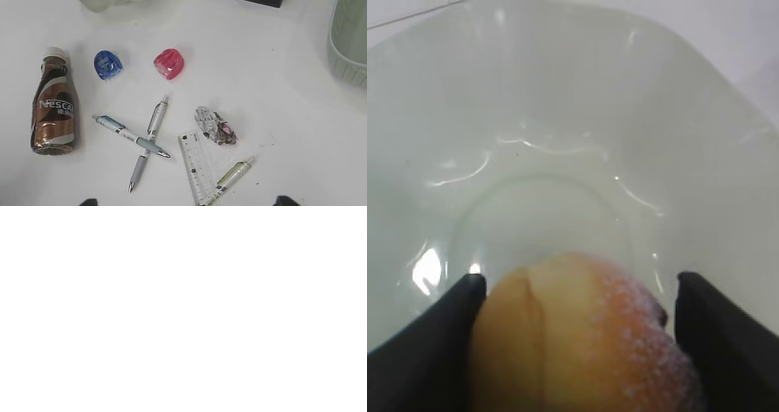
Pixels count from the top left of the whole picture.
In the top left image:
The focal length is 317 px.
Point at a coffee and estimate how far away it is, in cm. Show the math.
Position in the image: (53, 108)
Endpoints: (55, 47), (55, 155)
Apparent size = 155 − 47 = 108 px
Physical size ≈ 17.1 cm
Depth = focal length × physical size ÷ apparent size = 317 × 17.1 ÷ 108 = 50.2 cm
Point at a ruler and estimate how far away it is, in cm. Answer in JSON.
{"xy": [201, 188], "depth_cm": 42.8}
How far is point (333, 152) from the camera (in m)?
0.395
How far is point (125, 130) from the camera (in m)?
0.463
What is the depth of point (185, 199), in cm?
43.8
